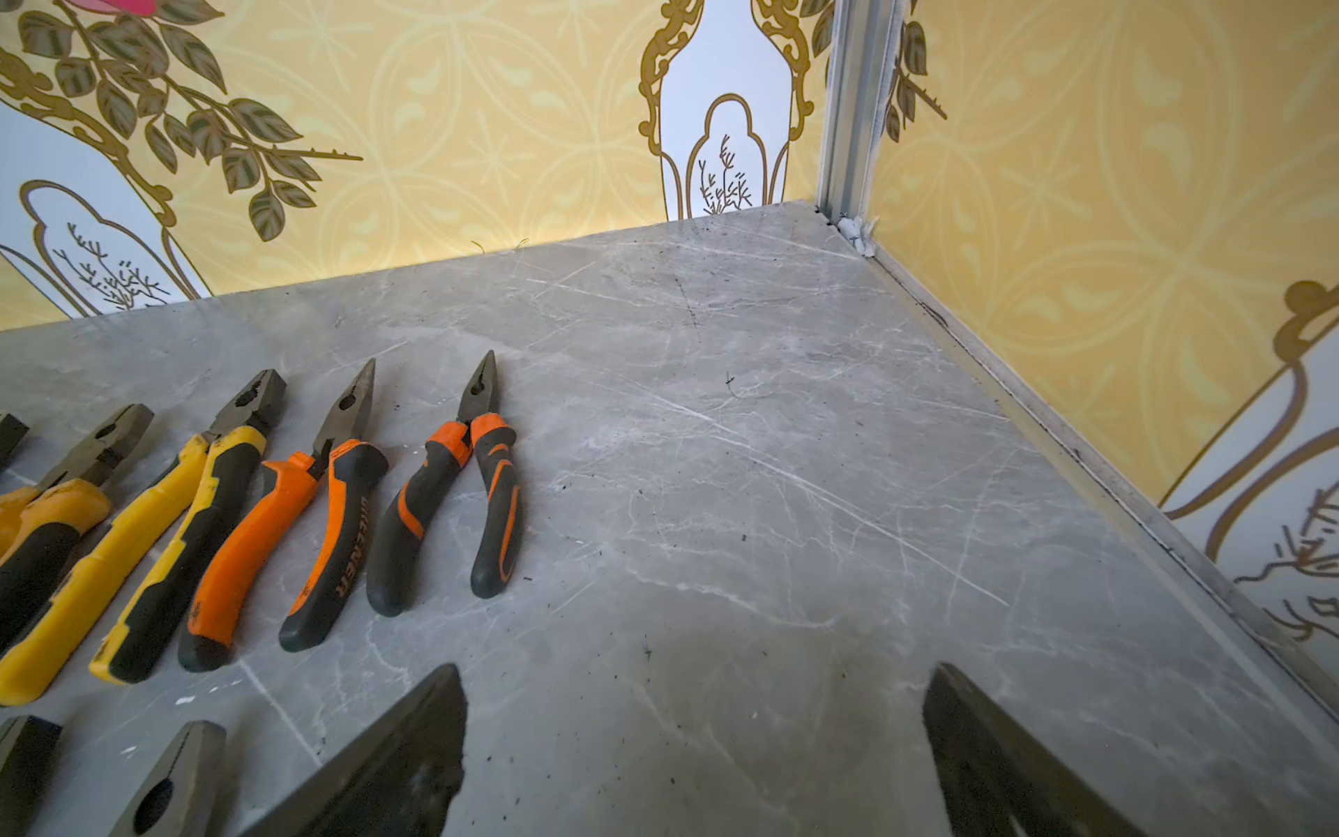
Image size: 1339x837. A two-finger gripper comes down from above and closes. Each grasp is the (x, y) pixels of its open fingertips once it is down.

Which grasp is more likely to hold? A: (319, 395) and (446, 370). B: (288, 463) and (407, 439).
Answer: B

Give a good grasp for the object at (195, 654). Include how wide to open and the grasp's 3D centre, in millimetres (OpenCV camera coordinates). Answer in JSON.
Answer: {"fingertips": [[250, 501], [421, 468]], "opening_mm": 84, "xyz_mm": [-177, 30, 240]}

